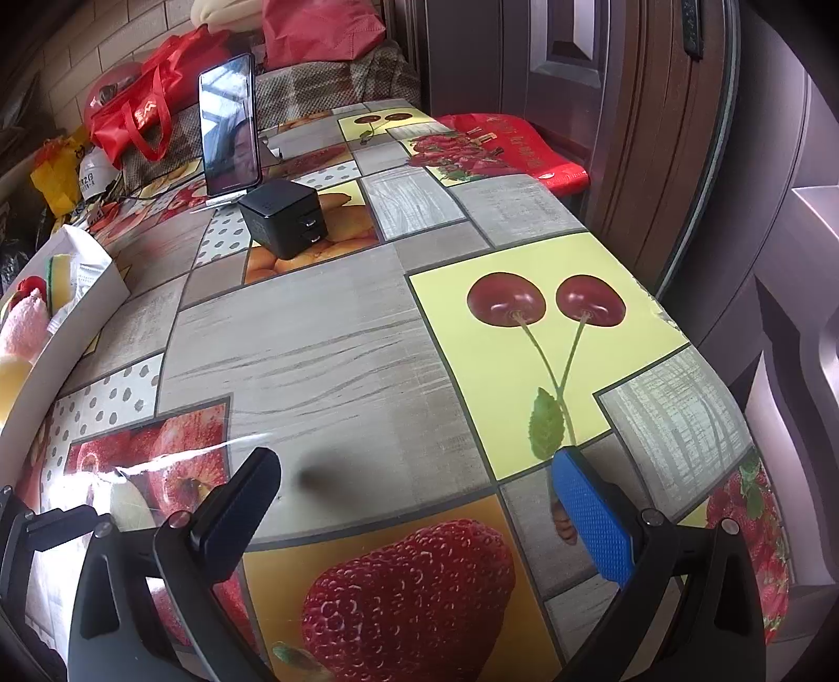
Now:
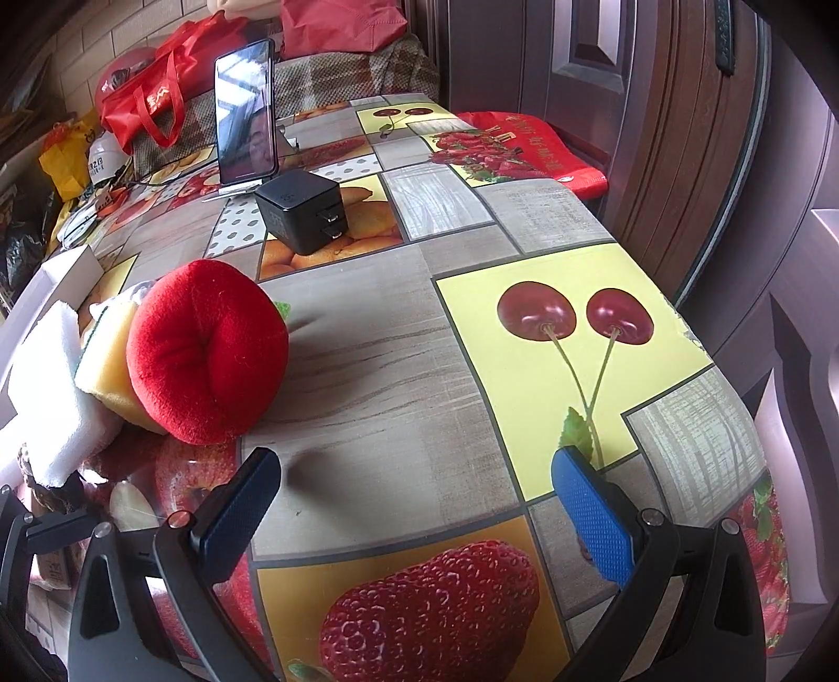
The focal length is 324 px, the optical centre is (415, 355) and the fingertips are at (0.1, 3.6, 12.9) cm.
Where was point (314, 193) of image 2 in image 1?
[292, 200]
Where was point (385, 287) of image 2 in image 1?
[360, 285]
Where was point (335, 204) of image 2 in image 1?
[313, 210]
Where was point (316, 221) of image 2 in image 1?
[296, 227]
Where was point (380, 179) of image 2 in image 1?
[359, 184]
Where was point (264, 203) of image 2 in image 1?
[248, 212]
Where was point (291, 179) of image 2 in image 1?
[273, 188]
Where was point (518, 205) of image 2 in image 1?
[489, 202]
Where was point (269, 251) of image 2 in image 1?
[253, 257]
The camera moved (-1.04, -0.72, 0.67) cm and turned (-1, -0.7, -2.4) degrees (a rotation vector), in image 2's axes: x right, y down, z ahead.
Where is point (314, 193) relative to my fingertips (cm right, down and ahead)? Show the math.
Match in image 1: (292, 200)
Lens distortion: too large to triangulate
Depth ~ 17.1 cm
Right of the camera ~ -6.1 cm
Down from the camera ~ -9.8 cm
From the fingertips = (right, down, depth) - fingertips = (-6.1, -9.8, 17.1) - (0.1, 3.6, 12.9) = (-6.2, -13.4, 4.2) cm
If I closed now, would that point be between the fingertips? no
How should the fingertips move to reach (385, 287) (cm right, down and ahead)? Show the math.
Match in image 1: (360, 285)
Lens distortion: small
Corrected for the turn = (360, 285) rotated by (1, 0.7, 2.4) degrees = (367, 277)
Disparity in x = 367 - 385 = -18 px
Pixels from centre = 367 - 415 = -48 px
Depth = (focal length * move right - pixels from centre * move ahead) / disparity = (324 * (-1.04) - (-48) * 0.67) / (-18) = (-336.96 - (-32.16)) / (-18) = -304.8 / (-18) = 16.9 cm
Right of the camera = (x - centre x) * depth / focal length = (385 - 415) * 16.9 / 324 = -1.6 cm
Down from the camera = (y - centre y) * depth / focal length = (287 - 355) * 16.9 / 324 = -3.5 cm
From the fingertips = (right, down, depth) - fingertips = (-1.6, -3.5, 16.9) - (0.1, 3.6, 12.9) = (-1.7, -7.1, 4.0) cm
If I closed now, would that point be between the fingertips? no
